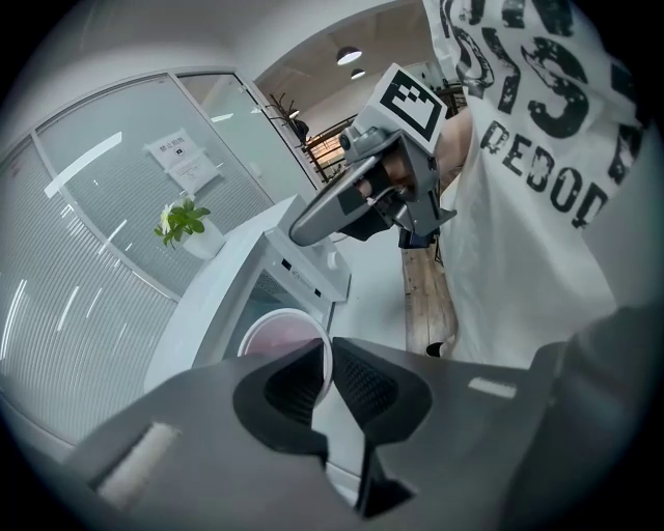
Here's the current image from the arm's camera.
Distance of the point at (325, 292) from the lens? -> 34.3 cm
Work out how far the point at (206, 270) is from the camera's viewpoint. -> 27.7 cm
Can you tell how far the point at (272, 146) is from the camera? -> 147.9 cm
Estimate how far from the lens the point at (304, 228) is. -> 13.6 cm
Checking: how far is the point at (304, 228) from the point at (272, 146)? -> 196.6 cm
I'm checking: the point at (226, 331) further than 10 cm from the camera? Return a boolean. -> true
